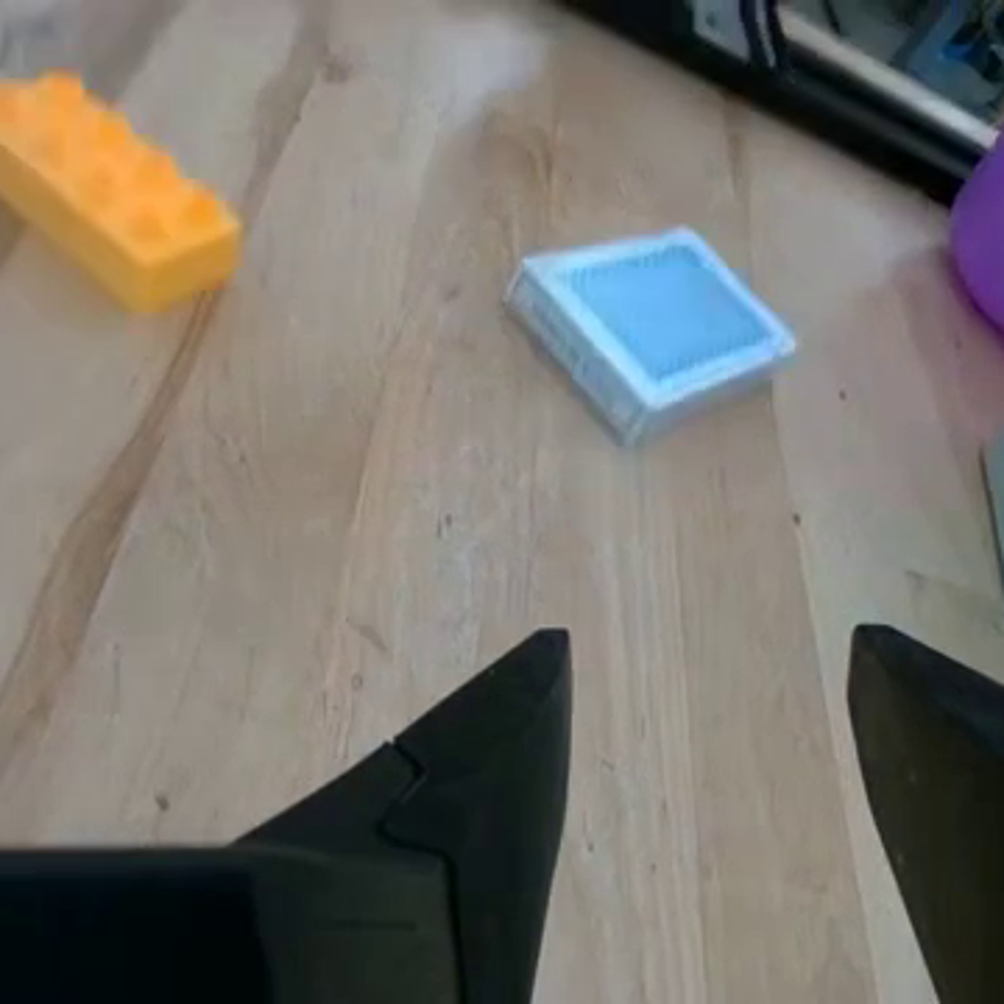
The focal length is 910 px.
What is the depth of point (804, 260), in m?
0.422
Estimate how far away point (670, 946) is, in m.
0.197
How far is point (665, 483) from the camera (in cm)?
28.4
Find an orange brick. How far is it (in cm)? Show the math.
Location: (48, 149)
Endpoints: (50, 237), (135, 137)
Span in pixels = √((135 - 50)² + (237 - 137)²) = 131 px
Real span ≈ 3.4 cm
Depth = focal length × real span / span in pixels = 910 × 3.4 / 131 = 23.6 cm
